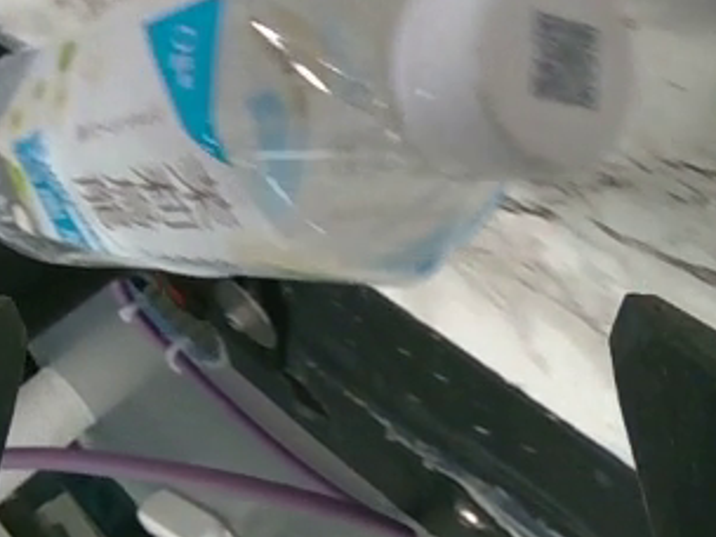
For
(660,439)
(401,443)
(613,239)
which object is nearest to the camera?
(660,439)

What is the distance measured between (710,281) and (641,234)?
0.01 m

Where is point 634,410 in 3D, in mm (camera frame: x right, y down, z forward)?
(38, 19, 143)

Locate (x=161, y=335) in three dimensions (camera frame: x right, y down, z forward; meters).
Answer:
(-0.094, 0.031, 0.491)

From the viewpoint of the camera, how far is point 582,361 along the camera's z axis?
233 mm

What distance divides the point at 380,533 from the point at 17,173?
25.0cm

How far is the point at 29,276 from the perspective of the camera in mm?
353

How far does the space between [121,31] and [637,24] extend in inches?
3.42

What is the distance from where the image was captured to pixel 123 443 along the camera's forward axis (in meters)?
0.79

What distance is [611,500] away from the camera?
267 mm

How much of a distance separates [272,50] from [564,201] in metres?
0.08

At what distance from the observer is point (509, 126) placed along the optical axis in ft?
0.42

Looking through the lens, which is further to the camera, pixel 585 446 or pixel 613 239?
pixel 585 446

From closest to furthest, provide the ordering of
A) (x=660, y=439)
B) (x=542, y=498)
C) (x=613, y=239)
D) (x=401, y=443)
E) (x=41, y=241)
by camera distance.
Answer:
(x=660, y=439), (x=613, y=239), (x=41, y=241), (x=542, y=498), (x=401, y=443)

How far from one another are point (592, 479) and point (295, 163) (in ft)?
0.51

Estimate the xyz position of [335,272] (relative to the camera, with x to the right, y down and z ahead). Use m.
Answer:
(-0.004, 0.000, 0.163)

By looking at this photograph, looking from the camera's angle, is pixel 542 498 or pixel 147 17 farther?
pixel 542 498

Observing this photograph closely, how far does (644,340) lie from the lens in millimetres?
138

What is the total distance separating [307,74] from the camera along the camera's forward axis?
0.471 feet

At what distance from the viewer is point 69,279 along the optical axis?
1.195 feet

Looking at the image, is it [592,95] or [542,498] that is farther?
[542,498]

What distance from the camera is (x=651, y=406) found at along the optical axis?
0.445 feet
